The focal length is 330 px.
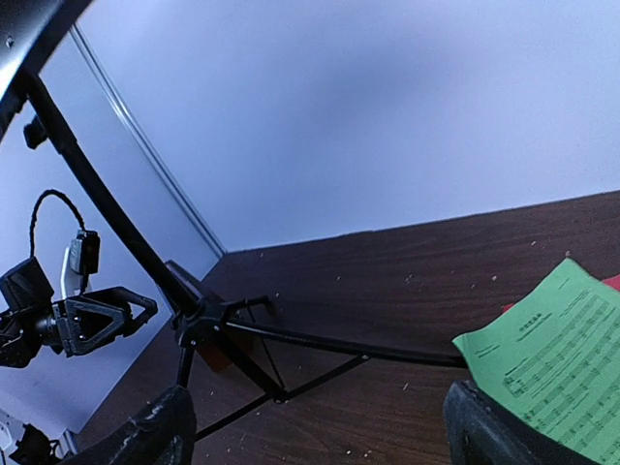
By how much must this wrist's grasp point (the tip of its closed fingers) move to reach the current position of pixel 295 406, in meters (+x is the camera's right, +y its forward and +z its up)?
(-0.026, 0.303, -0.179)

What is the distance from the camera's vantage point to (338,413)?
0.357 meters

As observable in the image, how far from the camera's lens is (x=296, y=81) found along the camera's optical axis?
0.553m

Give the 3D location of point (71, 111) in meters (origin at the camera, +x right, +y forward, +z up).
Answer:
(-0.677, 0.701, 0.329)

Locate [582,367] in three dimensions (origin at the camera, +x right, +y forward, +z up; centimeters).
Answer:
(26.5, 23.0, -13.6)

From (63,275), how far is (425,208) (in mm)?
586

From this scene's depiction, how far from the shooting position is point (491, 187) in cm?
49.6

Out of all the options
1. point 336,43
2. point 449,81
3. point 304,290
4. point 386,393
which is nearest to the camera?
point 386,393

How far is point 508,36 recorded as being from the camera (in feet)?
1.135

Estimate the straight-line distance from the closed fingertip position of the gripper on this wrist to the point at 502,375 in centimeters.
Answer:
27.2

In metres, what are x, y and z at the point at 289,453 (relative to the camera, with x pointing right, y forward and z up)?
(-0.031, 0.335, -0.270)

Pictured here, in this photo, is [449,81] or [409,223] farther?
[409,223]

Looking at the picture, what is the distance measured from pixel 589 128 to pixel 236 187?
755mm

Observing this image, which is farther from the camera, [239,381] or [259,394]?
[239,381]

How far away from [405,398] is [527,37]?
19.43 inches

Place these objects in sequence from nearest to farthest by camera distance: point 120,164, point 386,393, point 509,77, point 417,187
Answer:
point 386,393, point 509,77, point 417,187, point 120,164

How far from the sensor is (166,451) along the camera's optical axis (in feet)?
0.236

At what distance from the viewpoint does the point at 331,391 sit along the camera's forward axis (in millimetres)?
390

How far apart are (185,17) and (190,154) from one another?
0.362 meters

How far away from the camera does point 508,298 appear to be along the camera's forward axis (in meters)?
0.360

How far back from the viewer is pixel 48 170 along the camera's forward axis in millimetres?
648

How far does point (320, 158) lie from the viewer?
24.95 inches

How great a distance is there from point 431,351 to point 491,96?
1.207 feet

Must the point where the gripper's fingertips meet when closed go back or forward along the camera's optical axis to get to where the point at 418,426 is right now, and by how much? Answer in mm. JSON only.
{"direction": "forward", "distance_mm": 200}

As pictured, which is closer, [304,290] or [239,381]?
[239,381]

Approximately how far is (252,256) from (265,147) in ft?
1.038

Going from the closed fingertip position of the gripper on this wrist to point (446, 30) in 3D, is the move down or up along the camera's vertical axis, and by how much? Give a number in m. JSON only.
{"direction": "up", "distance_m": 0.340}
